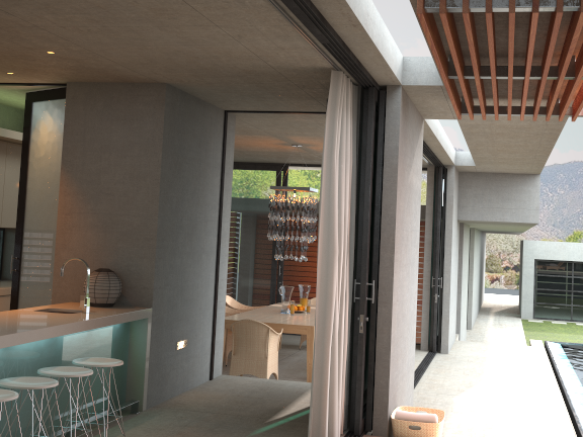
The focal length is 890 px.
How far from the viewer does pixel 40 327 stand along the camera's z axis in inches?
246

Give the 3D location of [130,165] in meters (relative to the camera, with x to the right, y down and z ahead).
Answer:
(-1.48, -0.49, 8.20)

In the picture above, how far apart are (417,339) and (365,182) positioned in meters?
13.1

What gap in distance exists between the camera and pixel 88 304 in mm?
7411

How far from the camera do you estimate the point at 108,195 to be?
8249 millimetres

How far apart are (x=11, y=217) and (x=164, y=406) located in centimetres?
308

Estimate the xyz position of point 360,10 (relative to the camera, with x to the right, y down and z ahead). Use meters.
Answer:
(0.43, -1.28, 5.44)

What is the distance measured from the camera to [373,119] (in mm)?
7554

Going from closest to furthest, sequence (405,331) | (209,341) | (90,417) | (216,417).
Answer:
(90,417)
(216,417)
(405,331)
(209,341)

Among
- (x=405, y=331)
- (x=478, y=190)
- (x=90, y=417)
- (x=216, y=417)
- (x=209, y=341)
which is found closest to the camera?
(x=90, y=417)

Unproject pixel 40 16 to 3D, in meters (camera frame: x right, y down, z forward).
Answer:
(-1.62, -1.31, 5.71)

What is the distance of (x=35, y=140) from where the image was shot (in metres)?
9.00

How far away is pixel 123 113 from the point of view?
8.24m

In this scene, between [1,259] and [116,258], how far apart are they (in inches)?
124

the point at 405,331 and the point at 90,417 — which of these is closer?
the point at 90,417

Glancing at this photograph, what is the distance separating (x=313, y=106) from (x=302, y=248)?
4231 mm

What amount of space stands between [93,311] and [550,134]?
5851mm

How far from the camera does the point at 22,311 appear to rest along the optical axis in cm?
728

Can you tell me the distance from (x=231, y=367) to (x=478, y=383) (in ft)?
12.1

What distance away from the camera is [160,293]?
27.2ft

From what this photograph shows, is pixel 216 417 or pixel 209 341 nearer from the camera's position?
pixel 216 417

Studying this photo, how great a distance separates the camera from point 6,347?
6.08 metres

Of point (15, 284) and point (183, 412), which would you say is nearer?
point (183, 412)
